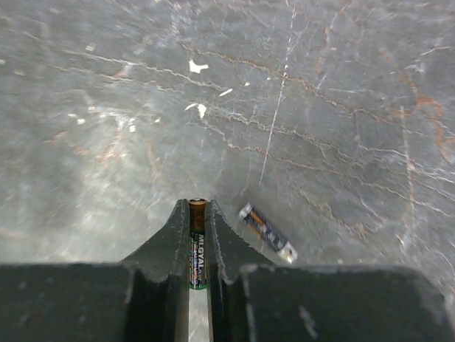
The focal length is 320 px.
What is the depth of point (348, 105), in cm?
18.5
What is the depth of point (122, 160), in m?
0.189
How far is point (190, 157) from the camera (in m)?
0.188
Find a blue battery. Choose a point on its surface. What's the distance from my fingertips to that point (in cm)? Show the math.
Where the fingertips would meet: pixel (198, 206), depth ≈ 15.0 cm
Blue battery: pixel (267, 233), depth ≈ 18.1 cm
Forward = object depth - fingertip depth = 18.1 - 15.0 = 3.1 cm
Right of the fingertips ≈ 3.9 cm
Down from the fingertips ≈ 1.9 cm
Straight-line distance = √(forward² + right² + down²) = √(3.1² + 3.9² + 1.9²) = 5.3 cm
